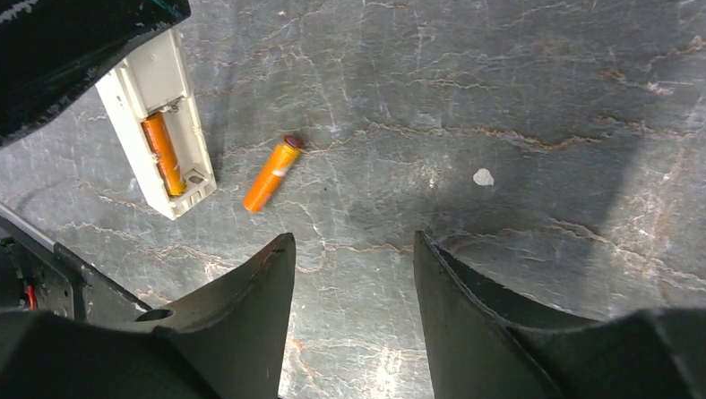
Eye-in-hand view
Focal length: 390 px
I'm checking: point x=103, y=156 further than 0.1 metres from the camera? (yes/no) Yes
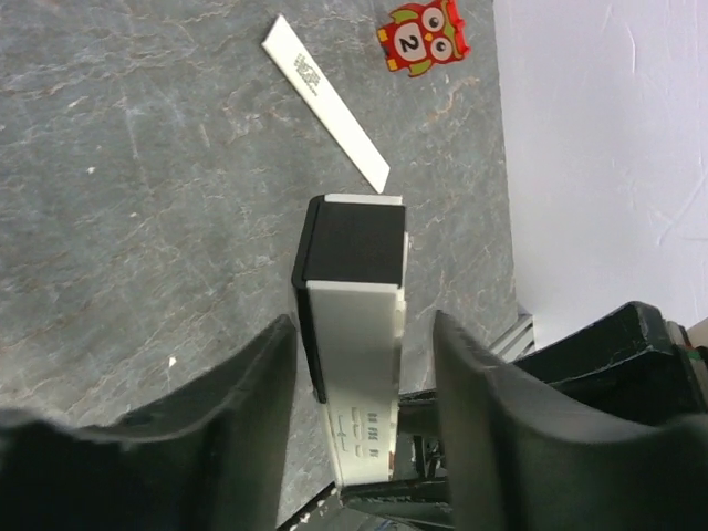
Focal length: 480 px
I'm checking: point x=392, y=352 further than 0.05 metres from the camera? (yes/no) Yes
